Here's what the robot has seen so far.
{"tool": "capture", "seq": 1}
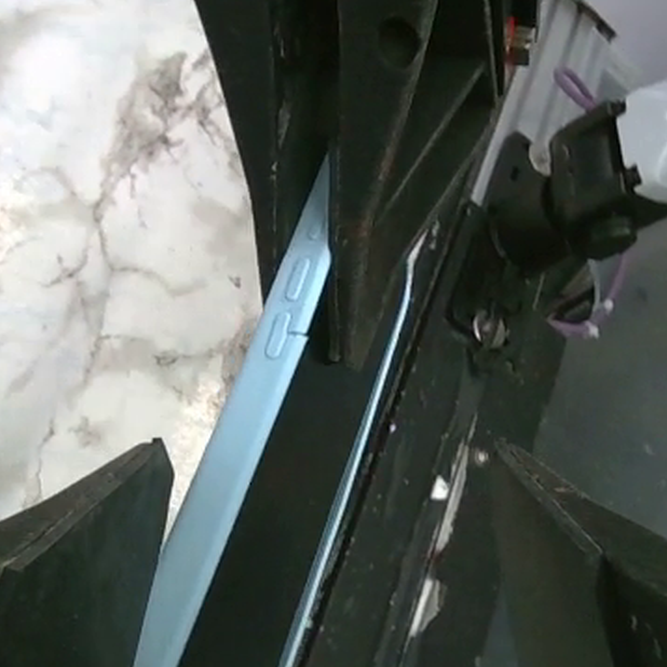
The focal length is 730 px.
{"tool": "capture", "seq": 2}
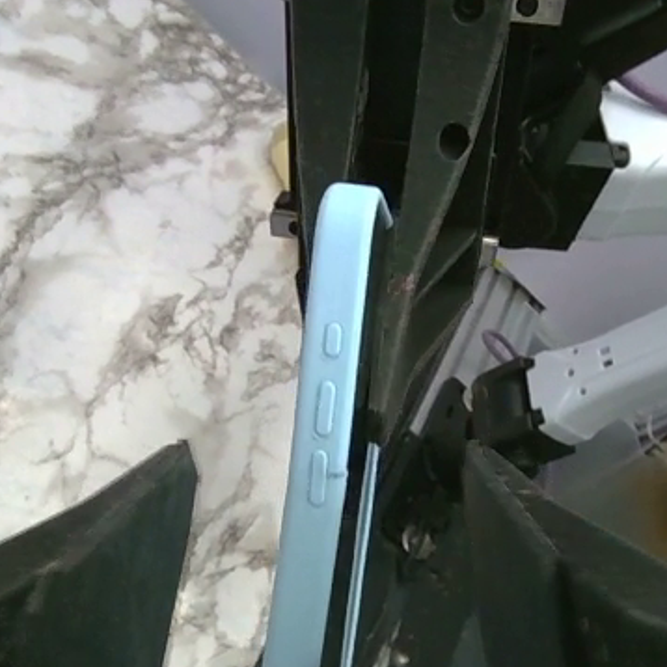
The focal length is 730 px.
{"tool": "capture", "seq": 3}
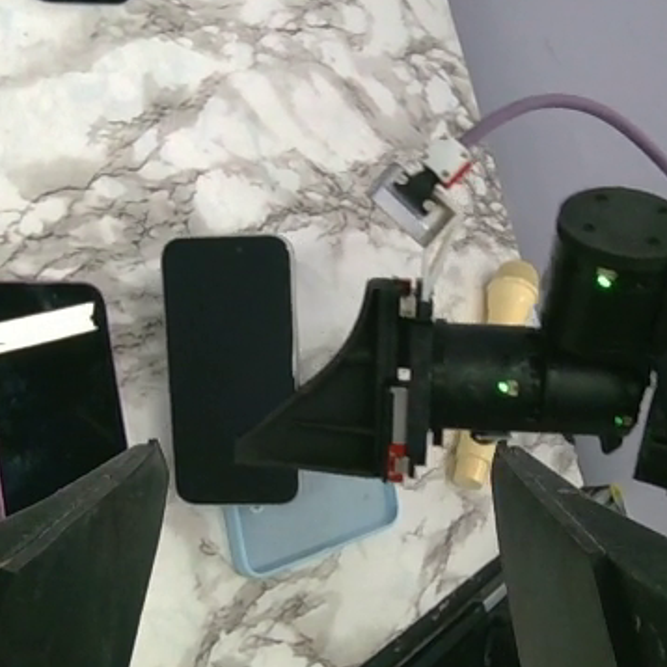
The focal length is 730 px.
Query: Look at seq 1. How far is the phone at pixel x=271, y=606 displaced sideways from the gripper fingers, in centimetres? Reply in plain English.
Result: About 1.4 cm left, I think.
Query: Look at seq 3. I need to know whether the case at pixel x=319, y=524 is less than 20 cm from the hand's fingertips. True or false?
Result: False
